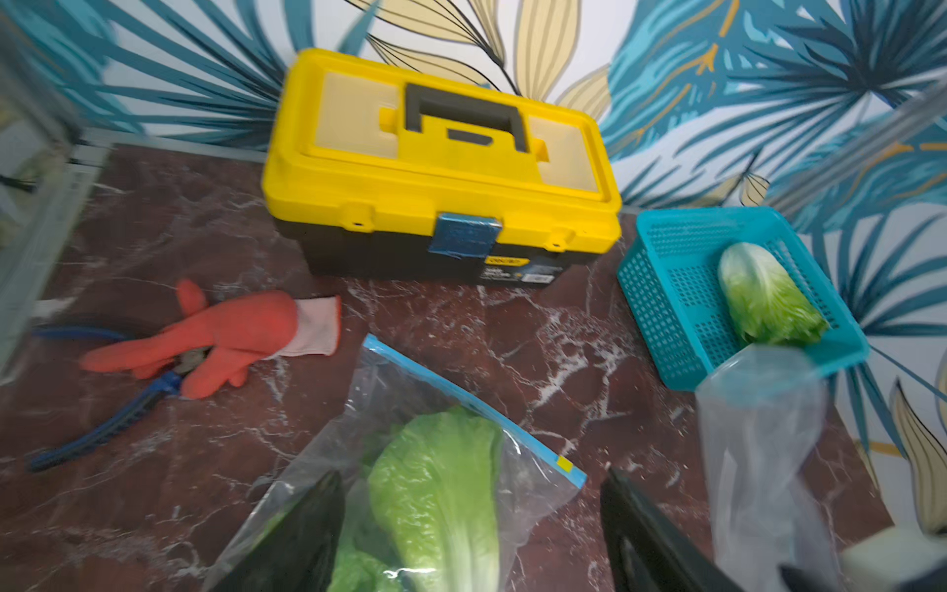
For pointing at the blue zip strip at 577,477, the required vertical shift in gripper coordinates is down.
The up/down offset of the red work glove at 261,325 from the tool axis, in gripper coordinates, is 3.8 inches down.
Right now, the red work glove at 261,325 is 13.3 inches from the gripper tips.
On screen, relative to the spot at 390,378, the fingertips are lower.
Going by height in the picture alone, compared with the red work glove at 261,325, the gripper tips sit lower.
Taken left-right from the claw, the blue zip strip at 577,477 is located 4.0 inches right.
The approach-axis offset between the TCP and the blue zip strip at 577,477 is 5.9 inches.
